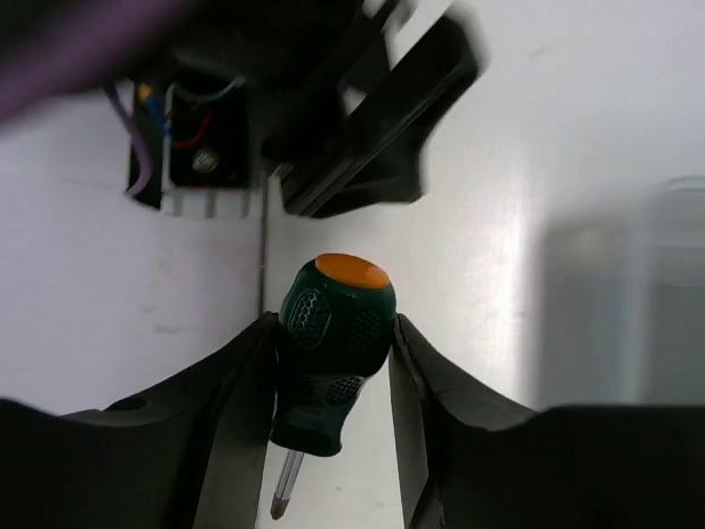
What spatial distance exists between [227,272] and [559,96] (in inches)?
11.57

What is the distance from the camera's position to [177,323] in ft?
1.234

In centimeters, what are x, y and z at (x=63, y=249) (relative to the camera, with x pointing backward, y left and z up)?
(-39.3, 25.6, 1.3)

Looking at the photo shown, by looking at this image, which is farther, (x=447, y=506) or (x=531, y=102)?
(x=531, y=102)

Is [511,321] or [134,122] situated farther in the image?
[134,122]

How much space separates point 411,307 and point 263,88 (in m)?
0.223

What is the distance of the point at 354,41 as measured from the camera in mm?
149

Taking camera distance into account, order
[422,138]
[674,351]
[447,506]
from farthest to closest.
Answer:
[674,351]
[422,138]
[447,506]

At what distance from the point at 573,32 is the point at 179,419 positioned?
38.8 centimetres

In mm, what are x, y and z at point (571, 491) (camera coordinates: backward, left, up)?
(-31, -16, -16)

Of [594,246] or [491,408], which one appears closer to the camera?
[491,408]

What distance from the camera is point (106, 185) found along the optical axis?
15.23 inches

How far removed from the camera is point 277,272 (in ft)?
1.206

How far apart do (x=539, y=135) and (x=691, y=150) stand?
108mm

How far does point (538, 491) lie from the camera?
1.43 inches

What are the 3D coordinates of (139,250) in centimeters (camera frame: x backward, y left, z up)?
(-38.2, 18.2, 1.2)

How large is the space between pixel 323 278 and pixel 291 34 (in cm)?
8.4

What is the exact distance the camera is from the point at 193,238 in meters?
0.374

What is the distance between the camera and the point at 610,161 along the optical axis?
0.333 metres

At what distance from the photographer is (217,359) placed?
100 mm

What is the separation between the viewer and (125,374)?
383 mm

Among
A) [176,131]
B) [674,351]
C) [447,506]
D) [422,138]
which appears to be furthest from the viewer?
[176,131]

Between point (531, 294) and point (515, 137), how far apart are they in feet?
0.395
